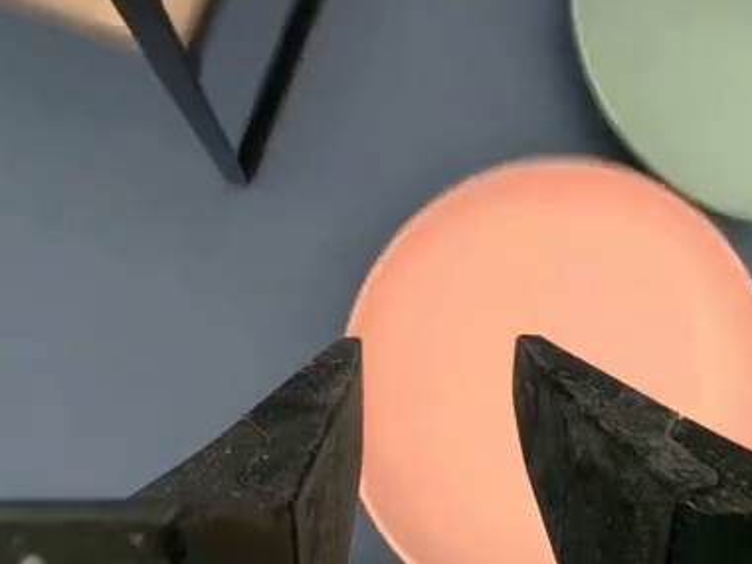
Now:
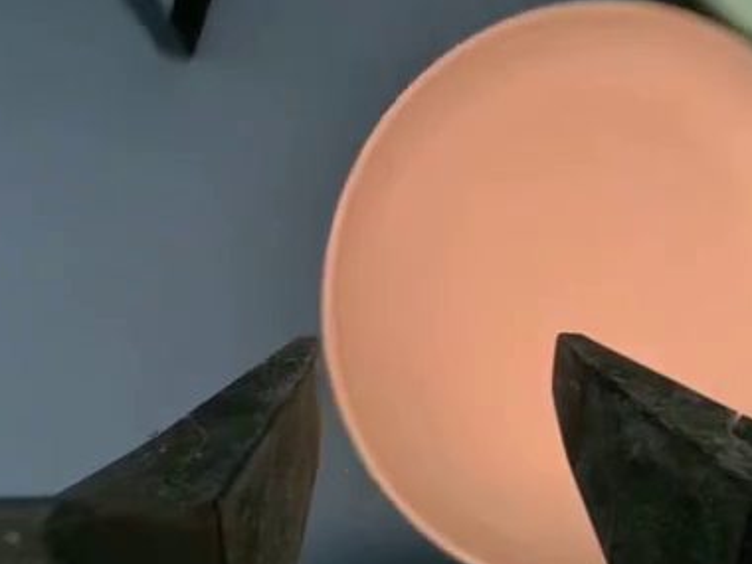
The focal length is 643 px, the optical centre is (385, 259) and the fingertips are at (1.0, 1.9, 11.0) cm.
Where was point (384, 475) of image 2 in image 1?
[388, 530]
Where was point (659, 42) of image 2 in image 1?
[610, 190]
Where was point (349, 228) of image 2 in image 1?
[365, 317]
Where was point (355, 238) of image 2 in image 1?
[370, 325]
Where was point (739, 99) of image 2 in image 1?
[668, 236]
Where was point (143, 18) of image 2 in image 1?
[212, 153]
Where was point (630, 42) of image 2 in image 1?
[584, 193]
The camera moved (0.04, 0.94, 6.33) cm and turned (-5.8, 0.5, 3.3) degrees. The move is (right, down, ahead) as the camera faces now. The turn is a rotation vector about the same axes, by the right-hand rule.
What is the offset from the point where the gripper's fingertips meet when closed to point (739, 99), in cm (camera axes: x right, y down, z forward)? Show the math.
In image 1: (668, 236)
Lens distortion: small
With the camera's turn undone = (668, 236) rotated by (5.8, -0.5, -3.3) degrees = (660, 154)
Parallax in x = 660 - 739 = -79 px
Pixels from centre = 660 - 385 = 275 px
Depth = (focal length * move right - pixels from centre * move ahead) / parallax = (643 * 0.04 - 275 * 6.33) / (-79) = (25.72 - 1740.75) / (-79) = -1715.03 / (-79) = 21.7 cm
Right of the camera = (x - centre x) * depth / focal length = (739 - 385) * 21.7 / 643 = 11.9 cm
Down from the camera = (y - centre y) * depth / focal length = (99 - 259) * 21.7 / 643 = -5.4 cm
Offset = (right, down, depth) - fingertips = (11.9, -5.4, 21.7) - (1.0, 1.9, 11.0) = (10.9, -7.3, 10.7) cm
Is that point where the fingertips would close? no
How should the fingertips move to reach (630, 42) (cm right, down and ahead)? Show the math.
In image 1: (584, 193)
Lens distortion: small
With the camera's turn undone = (584, 193) rotated by (5.8, -0.5, -3.3) degrees = (575, 115)
Parallax in y = 115 - 42 = 73 px
Pixels from centre = 115 - 259 = -144 px
Depth = (focal length * move down - pixels from centre * move ahead) / parallax = (643 * 0.94 - (-144) * 6.33) / 73 = (604.42 - (-911.52)) / 73 = 1515.94 / 73 = 20.8 cm
Right of the camera = (x - centre x) * depth / focal length = (630 - 385) * 20.8 / 643 = 7.9 cm
Down from the camera = (y - centre y) * depth / focal length = (42 - 259) * 20.8 / 643 = -7.0 cm
Offset = (right, down, depth) - fingertips = (7.9, -7.0, 20.8) - (1.0, 1.9, 11.0) = (6.9, -8.9, 9.8) cm
Is that point where the fingertips would close? no
